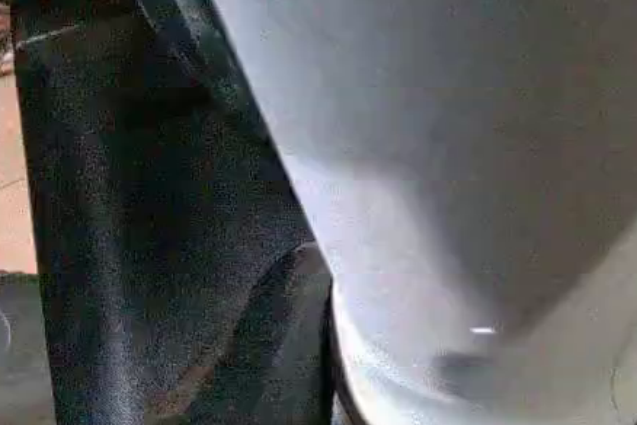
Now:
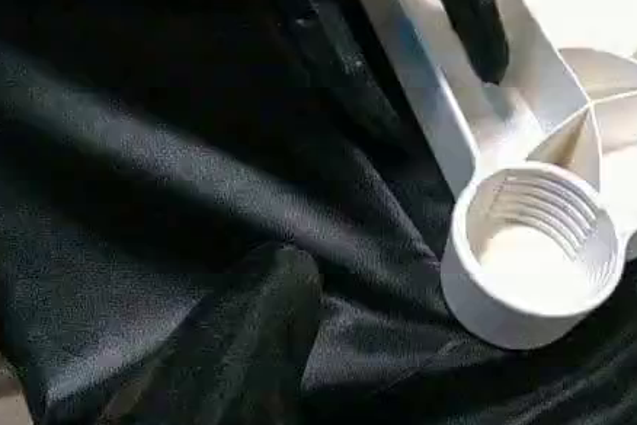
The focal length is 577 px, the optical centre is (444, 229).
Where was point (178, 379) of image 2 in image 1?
on the gripper
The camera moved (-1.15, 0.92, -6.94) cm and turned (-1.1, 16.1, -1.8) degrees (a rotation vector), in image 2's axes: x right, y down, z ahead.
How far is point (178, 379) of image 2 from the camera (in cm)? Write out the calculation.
Match in image 1: it moves with the camera, so can't triangulate
Depth by eye ~ 6.8 cm
